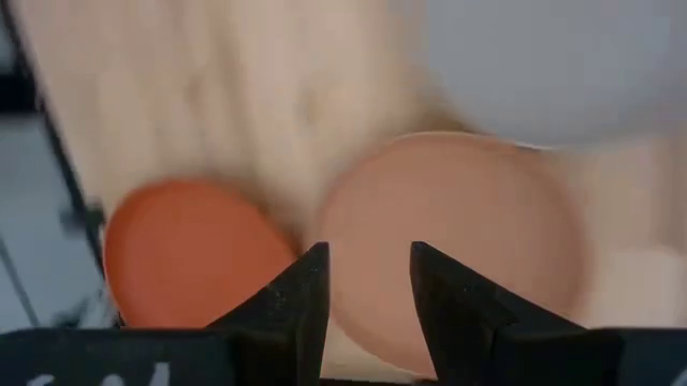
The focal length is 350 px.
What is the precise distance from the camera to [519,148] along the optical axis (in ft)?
0.75

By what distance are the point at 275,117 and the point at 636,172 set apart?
243 mm

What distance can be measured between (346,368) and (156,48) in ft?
1.04

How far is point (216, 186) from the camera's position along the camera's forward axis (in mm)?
293

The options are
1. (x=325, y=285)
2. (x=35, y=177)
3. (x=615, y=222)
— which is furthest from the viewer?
(x=35, y=177)

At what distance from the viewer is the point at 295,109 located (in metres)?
0.26

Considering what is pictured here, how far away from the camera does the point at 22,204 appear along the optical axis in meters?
0.36

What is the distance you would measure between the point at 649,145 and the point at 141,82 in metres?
0.36

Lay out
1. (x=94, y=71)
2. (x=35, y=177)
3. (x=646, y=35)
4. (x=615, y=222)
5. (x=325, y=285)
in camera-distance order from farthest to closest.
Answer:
1. (x=35, y=177)
2. (x=94, y=71)
3. (x=615, y=222)
4. (x=646, y=35)
5. (x=325, y=285)

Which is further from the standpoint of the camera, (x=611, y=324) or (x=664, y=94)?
(x=611, y=324)

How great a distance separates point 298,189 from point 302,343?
0.707 ft

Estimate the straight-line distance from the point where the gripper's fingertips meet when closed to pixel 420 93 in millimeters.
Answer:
156

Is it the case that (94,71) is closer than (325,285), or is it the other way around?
(325,285)

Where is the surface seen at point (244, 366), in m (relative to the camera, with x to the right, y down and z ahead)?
(-0.010, 0.018, 0.036)

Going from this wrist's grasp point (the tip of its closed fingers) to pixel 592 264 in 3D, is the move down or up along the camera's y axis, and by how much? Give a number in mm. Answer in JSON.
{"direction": "down", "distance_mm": 30}

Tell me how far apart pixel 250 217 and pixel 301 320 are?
0.24 metres

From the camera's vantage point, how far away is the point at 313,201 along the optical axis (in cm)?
27.5

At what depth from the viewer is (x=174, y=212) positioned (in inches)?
12.25

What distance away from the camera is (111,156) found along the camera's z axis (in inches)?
12.36

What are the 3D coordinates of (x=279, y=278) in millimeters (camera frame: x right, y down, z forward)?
(-14, 19, 79)

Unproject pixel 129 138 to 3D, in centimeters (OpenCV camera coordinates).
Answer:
(-18.6, -4.8, 30.3)

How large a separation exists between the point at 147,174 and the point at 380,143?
0.21m

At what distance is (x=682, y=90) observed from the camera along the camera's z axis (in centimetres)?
19.6

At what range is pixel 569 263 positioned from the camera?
24.0 cm

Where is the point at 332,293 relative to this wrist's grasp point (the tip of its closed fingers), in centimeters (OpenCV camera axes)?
(-1.7, 6.7, 18.6)

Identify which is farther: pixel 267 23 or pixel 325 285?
pixel 267 23

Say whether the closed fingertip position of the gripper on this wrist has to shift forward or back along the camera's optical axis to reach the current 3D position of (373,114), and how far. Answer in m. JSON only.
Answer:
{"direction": "forward", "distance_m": 0.135}
